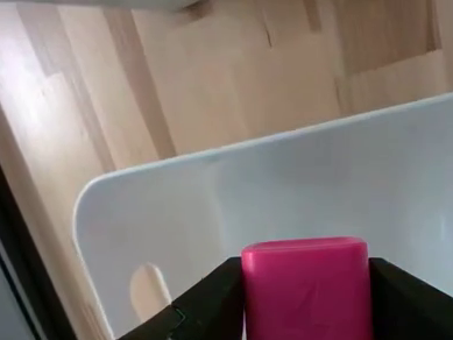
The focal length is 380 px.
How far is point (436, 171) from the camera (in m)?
0.158
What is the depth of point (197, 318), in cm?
6.9
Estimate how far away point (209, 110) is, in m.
0.189
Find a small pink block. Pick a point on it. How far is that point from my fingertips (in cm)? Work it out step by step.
Where the fingertips would meet: pixel (315, 278), depth ≈ 11.0 cm
Small pink block: pixel (310, 320), depth ≈ 9.1 cm
Forward = object depth - fingertip depth = 9.1 - 11.0 = -1.9 cm
Right of the fingertips ≈ -0.3 cm
Down from the fingertips ≈ 0.7 cm
Distance = √(forward² + right² + down²) = √((-1.9)² + (-0.3)² + 0.7²) = 2.0 cm
